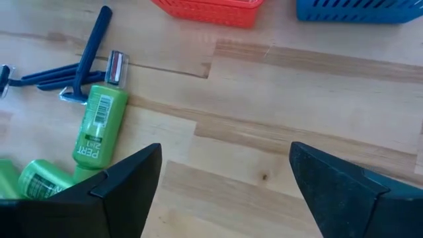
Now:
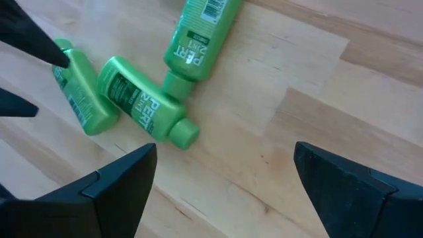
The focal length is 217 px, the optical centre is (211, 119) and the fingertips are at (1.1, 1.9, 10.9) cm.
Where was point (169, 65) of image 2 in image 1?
[76, 161]
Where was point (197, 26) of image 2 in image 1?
[91, 131]
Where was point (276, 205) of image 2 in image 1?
out of view
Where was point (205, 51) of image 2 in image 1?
[99, 146]
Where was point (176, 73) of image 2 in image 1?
[82, 165]
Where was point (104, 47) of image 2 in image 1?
[28, 152]
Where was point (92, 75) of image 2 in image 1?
[14, 177]
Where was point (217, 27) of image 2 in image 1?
[107, 128]
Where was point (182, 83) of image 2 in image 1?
[87, 172]
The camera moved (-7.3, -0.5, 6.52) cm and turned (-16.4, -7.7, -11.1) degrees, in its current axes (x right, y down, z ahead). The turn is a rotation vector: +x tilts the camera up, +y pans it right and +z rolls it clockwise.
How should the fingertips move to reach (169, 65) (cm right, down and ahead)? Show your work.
Same point in image 1: (76, 161)
Lens distortion: small
Without the rotation = (76, 161) rotated by (16.4, 7.7, 11.1) degrees = (114, 76)
Parallax in x = 114 - 169 = -55 px
Pixels from centre = 114 - 211 = -97 px
Depth = (focal length * move right - pixels from centre * move ahead) / parallax = (217 * (-7.3) - (-97) * 6.52) / (-55) = (-1584.1 - (-632.44)) / (-55) = -951.66 / (-55) = 17.3 cm
Right of the camera = (x - centre x) * depth / focal length = (169 - 211) * 17.3 / 217 = -3.3 cm
Down from the camera = (y - centre y) * depth / focal length = (65 - 119) * 17.3 / 217 = -4.3 cm
Offset = (right, down, depth) - fingertips = (-3.3, -4.3, 17.3) - (1.1, 1.9, 10.9) = (-4.4, -6.2, 6.4) cm
Would closing now pinch that exact spot? no
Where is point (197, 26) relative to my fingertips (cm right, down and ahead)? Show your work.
Same point in image 1: (91, 131)
Lens distortion: small
Without the rotation = (91, 131) rotated by (16.4, 7.7, 11.1) degrees = (129, 49)
Parallax in x = 129 - 197 = -68 px
Pixels from centre = 129 - 211 = -82 px
Depth = (focal length * move right - pixels from centre * move ahead) / parallax = (217 * (-7.3) - (-82) * 6.52) / (-68) = (-1584.1 - (-534.64)) / (-68) = -1049.46 / (-68) = 15.4 cm
Right of the camera = (x - centre x) * depth / focal length = (197 - 211) * 15.4 / 217 = -1.0 cm
Down from the camera = (y - centre y) * depth / focal length = (26 - 119) * 15.4 / 217 = -6.6 cm
Offset = (right, down, depth) - fingertips = (-1.0, -6.6, 15.4) - (1.1, 1.9, 10.9) = (-2.1, -8.5, 4.5) cm
Would closing now pinch that exact spot? no
